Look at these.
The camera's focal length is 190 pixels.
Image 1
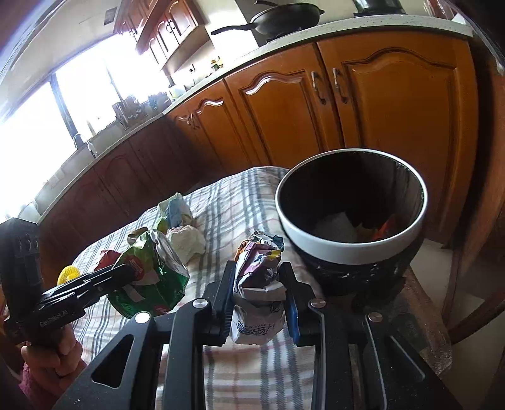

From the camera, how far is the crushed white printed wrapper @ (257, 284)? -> 9.3 cm
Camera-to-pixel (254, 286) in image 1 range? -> 9.3 cm
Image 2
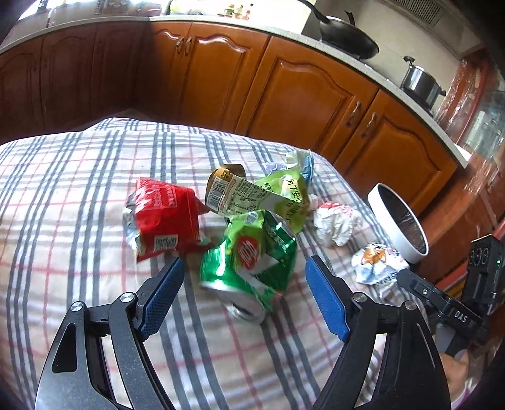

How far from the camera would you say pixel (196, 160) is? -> 25.1 cm
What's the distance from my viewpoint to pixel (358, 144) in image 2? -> 61.7 cm
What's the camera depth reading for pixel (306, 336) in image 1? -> 6.5 cm
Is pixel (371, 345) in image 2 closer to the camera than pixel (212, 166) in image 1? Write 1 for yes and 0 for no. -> 1
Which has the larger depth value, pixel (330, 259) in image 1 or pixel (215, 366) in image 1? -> pixel (330, 259) in image 1
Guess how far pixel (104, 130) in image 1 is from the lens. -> 132.5 cm
